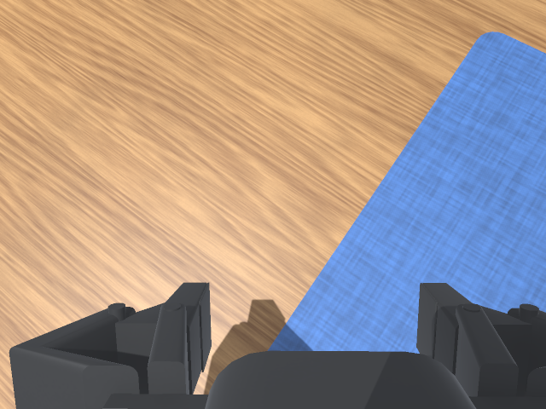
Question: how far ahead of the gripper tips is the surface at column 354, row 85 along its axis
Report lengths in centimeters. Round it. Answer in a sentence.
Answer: The fingertips would come level with the surface at column 354, row 85 after a forward move of 10 centimeters.

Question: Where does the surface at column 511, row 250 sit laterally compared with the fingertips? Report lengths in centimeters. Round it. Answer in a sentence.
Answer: With respect to the gripper tips, the lateral displacement of the surface at column 511, row 250 is 9 centimeters to the right.

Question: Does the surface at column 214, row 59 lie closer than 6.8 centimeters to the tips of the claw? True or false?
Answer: False

